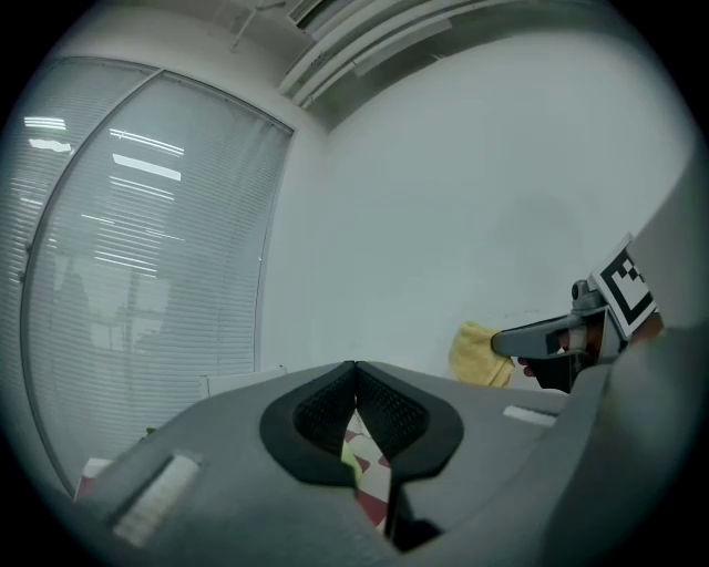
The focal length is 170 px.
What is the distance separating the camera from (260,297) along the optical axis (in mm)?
703

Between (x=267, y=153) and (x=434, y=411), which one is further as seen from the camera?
(x=267, y=153)

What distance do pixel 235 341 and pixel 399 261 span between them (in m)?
0.74

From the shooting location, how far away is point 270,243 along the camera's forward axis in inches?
30.02

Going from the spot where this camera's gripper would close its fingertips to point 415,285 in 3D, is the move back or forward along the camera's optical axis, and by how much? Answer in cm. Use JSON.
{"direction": "forward", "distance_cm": 41.6}

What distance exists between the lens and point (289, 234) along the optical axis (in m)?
0.84

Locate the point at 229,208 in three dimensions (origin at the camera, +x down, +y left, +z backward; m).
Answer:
(-0.342, 0.582, -0.639)

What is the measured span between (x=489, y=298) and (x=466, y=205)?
30.0 centimetres

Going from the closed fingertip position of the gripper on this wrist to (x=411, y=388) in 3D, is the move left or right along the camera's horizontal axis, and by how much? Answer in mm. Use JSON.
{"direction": "right", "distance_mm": 19}

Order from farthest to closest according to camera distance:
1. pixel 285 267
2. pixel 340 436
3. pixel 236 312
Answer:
pixel 285 267 → pixel 236 312 → pixel 340 436

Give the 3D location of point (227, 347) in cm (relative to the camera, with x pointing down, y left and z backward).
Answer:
(27.2, 52.5, -56.9)

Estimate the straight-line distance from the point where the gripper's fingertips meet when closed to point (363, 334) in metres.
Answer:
0.53

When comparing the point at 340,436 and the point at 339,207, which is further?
the point at 339,207

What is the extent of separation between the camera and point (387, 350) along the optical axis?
0.55 m

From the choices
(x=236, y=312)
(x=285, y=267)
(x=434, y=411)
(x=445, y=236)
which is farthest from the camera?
(x=285, y=267)

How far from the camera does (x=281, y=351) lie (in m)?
0.72

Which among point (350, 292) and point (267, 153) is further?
point (267, 153)

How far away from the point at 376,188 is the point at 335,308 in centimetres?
58.4

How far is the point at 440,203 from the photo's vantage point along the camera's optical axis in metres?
0.51

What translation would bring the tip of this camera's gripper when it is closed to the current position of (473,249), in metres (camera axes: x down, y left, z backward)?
(-0.147, -0.341, -0.315)

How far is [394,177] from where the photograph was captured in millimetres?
655

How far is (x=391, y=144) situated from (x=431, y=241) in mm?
605

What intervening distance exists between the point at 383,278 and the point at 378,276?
1.04 inches

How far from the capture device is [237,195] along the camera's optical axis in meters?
0.67

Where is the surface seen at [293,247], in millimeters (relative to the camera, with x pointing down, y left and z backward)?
(-182, 326, -848)

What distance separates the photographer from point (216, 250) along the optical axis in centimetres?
58.8

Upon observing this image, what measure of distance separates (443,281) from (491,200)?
0.30 m
